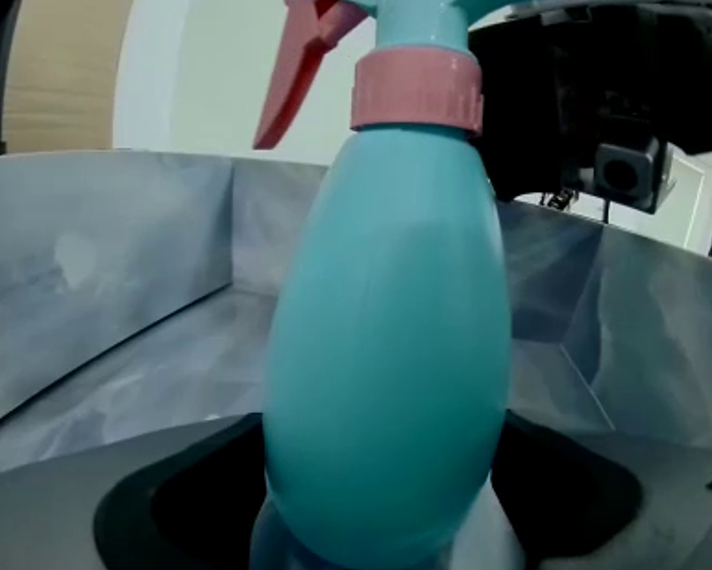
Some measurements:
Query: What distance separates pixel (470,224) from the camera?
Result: 0.070 m.
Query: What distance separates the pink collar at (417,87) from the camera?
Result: 0.066 m.
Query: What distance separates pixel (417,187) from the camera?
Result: 0.068 m.
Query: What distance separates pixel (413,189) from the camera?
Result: 0.068 m.
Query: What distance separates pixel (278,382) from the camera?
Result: 0.084 m.
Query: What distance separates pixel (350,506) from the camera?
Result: 0.077 m.
